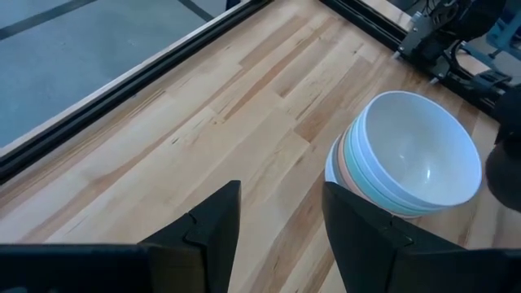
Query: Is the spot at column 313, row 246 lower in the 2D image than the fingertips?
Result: yes
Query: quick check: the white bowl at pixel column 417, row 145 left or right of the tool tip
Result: right
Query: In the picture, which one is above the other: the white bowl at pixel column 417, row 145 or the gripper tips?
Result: the white bowl at pixel column 417, row 145
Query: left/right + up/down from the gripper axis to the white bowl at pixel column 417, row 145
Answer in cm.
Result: 19.9 to the right and 6.1 down
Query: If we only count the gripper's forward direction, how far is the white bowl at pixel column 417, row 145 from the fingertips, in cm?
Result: 23.9
